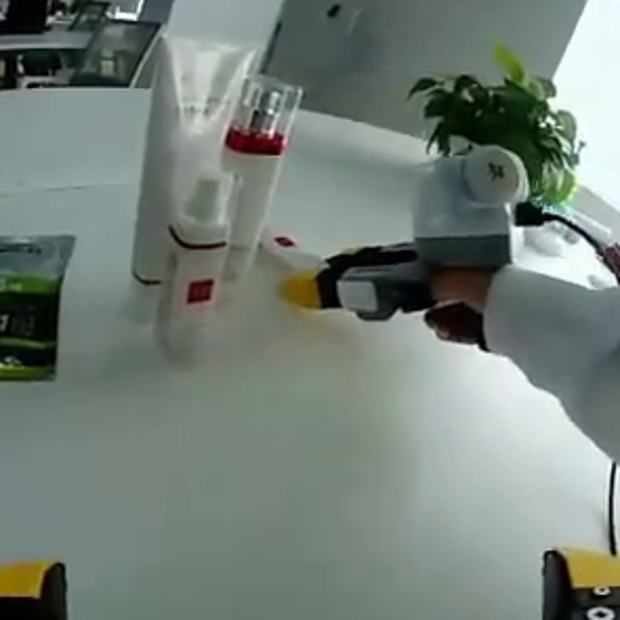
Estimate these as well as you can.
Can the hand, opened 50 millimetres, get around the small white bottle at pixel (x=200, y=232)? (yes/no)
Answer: Yes.
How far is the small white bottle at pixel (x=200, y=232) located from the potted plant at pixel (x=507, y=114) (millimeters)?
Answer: 806 millimetres.
